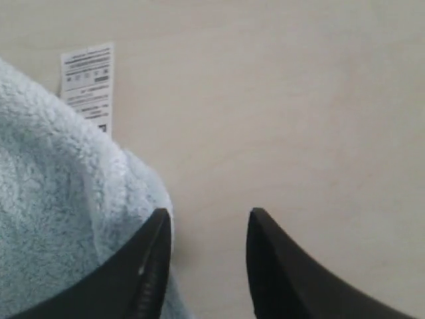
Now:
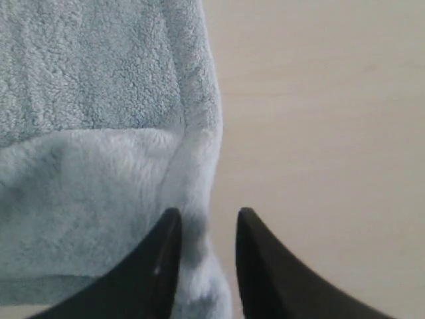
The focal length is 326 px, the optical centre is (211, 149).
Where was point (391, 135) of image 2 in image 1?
out of view
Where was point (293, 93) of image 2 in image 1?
out of view
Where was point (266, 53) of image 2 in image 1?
out of view
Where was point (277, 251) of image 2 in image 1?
on the gripper
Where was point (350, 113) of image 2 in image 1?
out of view
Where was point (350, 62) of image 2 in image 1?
out of view
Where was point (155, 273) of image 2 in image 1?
on the gripper
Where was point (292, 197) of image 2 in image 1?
out of view
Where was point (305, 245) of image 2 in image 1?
out of view
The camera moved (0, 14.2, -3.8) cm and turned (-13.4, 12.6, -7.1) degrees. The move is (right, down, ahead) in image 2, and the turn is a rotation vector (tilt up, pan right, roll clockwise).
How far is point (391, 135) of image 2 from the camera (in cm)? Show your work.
Match in image 1: out of view, so can't triangulate
Estimated depth ≈ 20.9 cm
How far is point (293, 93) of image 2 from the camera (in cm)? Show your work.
Match in image 1: out of view, so can't triangulate
Estimated depth ≈ 20.4 cm
